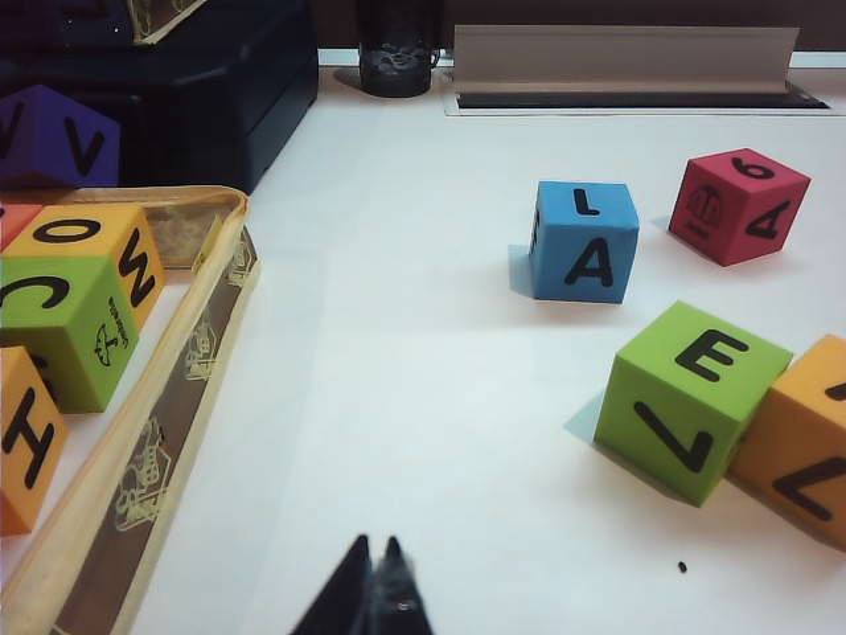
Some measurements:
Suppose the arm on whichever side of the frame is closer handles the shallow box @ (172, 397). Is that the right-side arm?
no
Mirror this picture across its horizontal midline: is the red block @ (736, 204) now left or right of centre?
right
